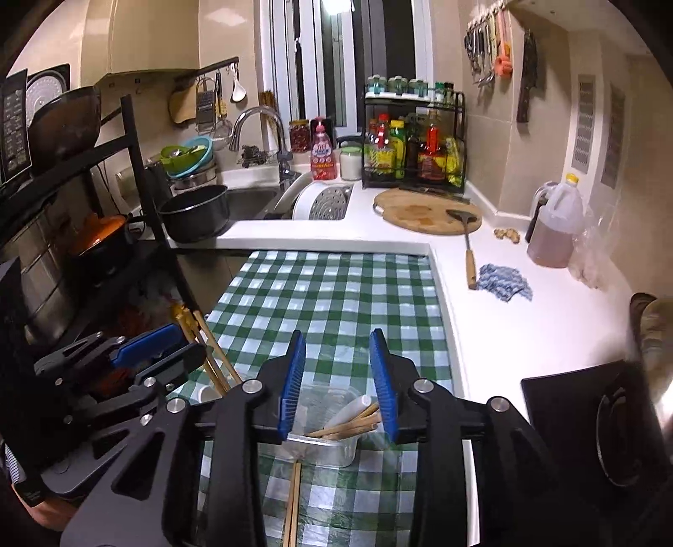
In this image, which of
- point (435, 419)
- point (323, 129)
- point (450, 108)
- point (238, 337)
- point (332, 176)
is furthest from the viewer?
point (332, 176)

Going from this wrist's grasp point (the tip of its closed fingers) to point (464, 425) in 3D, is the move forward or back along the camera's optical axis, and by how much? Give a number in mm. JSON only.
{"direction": "back", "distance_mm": 67}

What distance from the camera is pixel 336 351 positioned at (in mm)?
438

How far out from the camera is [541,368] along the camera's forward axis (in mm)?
302

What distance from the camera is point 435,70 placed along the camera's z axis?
2.563 ft

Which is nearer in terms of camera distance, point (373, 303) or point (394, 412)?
point (394, 412)

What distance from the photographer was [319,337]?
465 mm

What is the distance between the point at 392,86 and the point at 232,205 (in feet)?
2.521

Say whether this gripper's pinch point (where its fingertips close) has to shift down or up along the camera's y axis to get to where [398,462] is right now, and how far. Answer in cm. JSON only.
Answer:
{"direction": "down", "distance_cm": 21.8}

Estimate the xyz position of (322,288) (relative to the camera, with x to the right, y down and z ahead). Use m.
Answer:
(-0.031, 0.030, 0.577)

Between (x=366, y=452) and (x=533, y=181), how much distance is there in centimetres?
78.5

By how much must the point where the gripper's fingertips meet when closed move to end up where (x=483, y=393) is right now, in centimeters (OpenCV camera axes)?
(20.7, 13.0, 16.4)

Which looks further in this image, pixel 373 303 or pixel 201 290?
pixel 201 290

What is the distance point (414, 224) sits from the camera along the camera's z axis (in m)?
0.671

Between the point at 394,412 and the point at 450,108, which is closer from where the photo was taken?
the point at 394,412

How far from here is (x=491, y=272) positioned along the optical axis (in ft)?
1.520

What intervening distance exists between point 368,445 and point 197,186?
1.214m

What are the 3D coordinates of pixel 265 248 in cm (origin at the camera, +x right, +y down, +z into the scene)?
(-19.8, -7.7, 70.6)

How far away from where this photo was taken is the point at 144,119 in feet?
2.614

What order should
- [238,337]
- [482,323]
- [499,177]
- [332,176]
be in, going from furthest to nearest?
1. [332,176]
2. [499,177]
3. [238,337]
4. [482,323]

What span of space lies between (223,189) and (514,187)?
0.886 m

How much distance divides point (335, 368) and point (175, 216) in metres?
0.570

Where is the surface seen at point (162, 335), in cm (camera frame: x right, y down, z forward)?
(-12.5, 4.3, 15.2)

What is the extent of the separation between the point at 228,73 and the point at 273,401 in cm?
134.7

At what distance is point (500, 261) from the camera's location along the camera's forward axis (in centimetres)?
54.4

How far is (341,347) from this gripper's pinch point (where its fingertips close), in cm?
32.8

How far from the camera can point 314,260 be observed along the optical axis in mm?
668
